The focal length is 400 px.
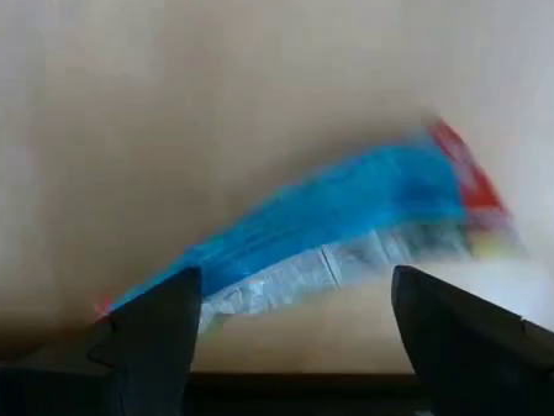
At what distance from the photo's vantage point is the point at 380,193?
4.83 inches

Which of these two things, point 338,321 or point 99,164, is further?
point 338,321

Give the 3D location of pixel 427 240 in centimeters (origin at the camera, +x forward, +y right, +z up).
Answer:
(15.5, 5.6, -1.2)

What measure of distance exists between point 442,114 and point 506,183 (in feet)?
0.136

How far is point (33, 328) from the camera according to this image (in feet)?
0.449

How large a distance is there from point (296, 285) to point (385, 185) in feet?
0.171

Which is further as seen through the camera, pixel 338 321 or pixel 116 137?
pixel 338 321

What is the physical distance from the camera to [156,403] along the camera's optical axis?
0.073 m

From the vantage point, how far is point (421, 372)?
8.9 cm

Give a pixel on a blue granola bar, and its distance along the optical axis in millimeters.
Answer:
(328, 228), 122 millimeters

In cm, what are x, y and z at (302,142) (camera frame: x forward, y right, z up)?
(13.0, 0.8, 2.1)

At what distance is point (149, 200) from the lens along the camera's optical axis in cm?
12.7

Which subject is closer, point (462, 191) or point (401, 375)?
point (462, 191)

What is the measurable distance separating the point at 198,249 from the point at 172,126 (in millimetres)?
40

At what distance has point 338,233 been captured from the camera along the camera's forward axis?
0.123m

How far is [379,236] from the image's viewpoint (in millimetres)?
148

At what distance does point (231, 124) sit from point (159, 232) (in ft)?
0.144

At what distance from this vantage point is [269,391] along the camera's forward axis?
162 mm
